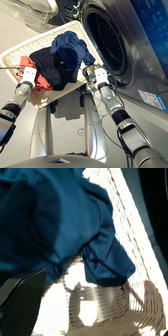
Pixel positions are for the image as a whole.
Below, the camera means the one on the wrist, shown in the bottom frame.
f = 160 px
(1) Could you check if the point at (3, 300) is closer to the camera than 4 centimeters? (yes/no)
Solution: No.
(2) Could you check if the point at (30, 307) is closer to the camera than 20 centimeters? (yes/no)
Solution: Yes.
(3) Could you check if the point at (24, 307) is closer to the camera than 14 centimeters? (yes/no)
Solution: Yes.
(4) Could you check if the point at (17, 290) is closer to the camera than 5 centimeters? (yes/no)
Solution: No.
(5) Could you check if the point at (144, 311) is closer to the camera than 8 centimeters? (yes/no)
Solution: No.
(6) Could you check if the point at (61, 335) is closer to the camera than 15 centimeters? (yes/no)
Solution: No.
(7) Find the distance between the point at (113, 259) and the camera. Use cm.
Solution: Approx. 23.7 centimeters.
